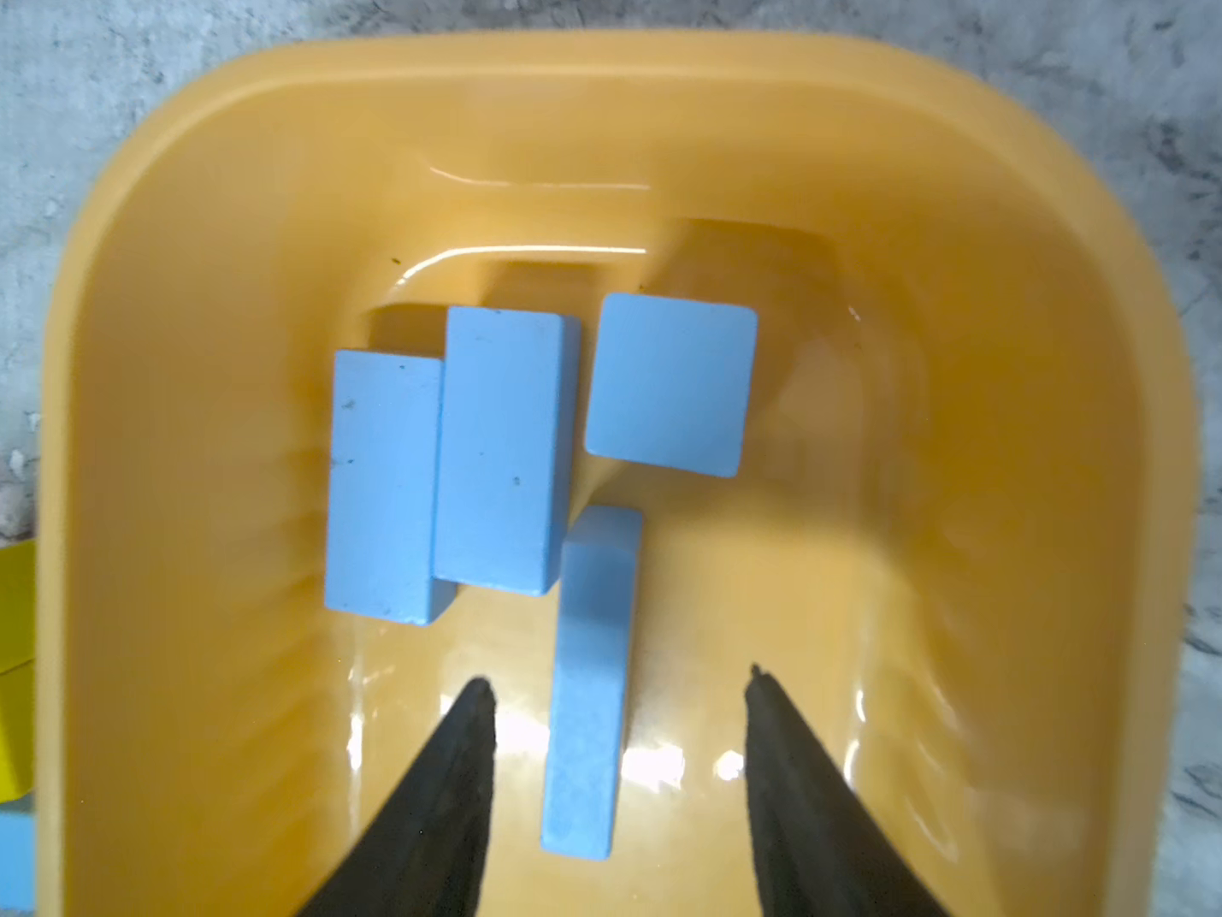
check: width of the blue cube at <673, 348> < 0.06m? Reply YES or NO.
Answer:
YES
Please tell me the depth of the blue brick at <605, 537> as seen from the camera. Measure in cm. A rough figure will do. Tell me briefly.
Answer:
The distance from the camera to the blue brick at <605, 537> is 12cm.
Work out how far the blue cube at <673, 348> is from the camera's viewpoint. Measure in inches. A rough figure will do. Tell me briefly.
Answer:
The distance between the lens and the blue cube at <673, 348> is 4in.
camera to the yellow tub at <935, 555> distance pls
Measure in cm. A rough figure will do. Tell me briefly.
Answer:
The yellow tub at <935, 555> has a depth from the camera of 12cm.
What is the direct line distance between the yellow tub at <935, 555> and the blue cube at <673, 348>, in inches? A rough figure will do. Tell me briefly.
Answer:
distance from the yellow tub at <935, 555> to the blue cube at <673, 348> is roughly 3in
